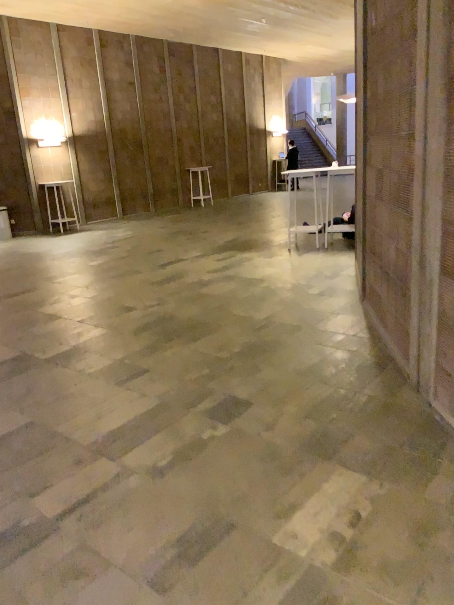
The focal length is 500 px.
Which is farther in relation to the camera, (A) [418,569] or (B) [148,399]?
(B) [148,399]

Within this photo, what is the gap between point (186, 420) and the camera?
9.88 feet

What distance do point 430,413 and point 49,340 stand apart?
3.23 meters

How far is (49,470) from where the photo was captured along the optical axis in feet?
8.63

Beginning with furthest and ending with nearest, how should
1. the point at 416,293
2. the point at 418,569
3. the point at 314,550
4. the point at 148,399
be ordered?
1. the point at 148,399
2. the point at 416,293
3. the point at 314,550
4. the point at 418,569

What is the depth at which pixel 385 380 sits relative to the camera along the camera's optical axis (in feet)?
10.9

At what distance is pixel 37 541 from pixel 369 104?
3.39 meters

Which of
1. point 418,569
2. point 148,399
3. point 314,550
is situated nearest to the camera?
point 418,569

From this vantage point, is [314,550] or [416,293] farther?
[416,293]

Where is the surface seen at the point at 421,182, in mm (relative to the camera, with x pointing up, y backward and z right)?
(622, -2746, 1065)

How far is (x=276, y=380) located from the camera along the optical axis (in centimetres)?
345

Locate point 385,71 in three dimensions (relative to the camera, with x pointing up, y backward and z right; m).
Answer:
(1.51, -3.38, 1.07)

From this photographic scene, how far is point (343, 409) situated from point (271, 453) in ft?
2.03

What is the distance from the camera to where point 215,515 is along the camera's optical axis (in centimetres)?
221

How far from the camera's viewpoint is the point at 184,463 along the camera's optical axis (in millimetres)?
2596

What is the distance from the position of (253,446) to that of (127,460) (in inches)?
26.3

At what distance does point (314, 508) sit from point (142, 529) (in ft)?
2.47

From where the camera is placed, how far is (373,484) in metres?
2.32

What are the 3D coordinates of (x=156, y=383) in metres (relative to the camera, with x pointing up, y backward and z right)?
(-0.61, -3.55, -0.49)

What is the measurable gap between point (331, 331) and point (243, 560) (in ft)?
8.39

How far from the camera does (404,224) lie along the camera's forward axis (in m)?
3.28

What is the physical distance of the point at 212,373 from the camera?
364 centimetres
